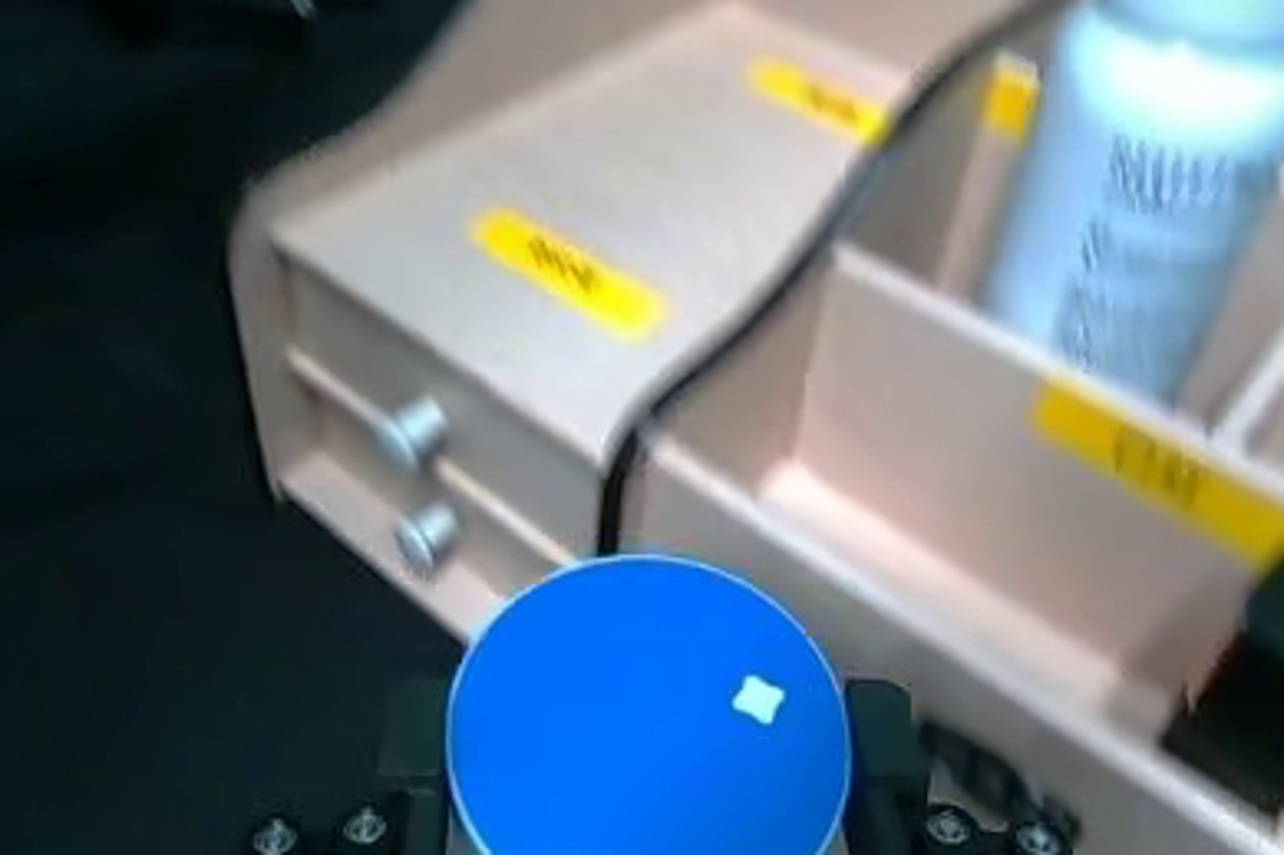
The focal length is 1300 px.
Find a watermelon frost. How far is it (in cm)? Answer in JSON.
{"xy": [651, 760], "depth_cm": 14.7}
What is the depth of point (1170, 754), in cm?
19.8
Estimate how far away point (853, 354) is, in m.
0.270
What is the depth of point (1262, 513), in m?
0.222
